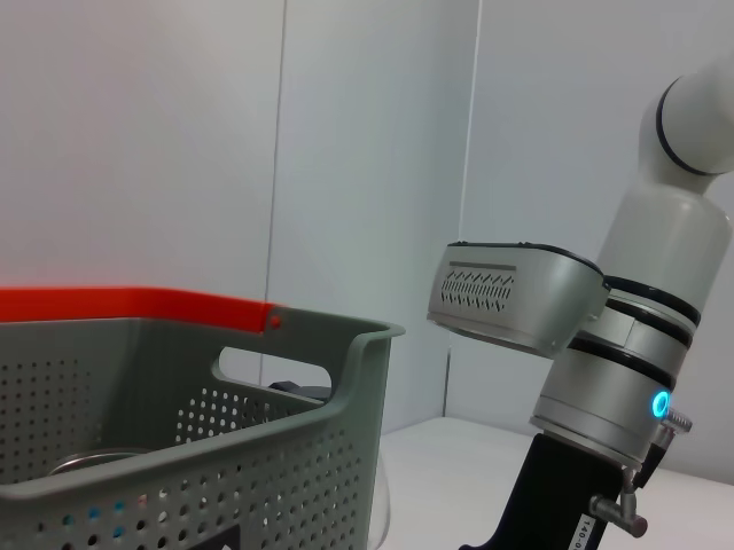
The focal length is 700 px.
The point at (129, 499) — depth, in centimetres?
Depth: 26.4 cm.
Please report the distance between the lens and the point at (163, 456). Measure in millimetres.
Depth: 271 mm.
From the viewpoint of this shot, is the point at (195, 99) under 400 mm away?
Nope.
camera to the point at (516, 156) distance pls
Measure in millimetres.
About 954 mm from the camera.
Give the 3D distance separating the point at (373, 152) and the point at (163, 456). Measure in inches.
It comes to 23.0 in.
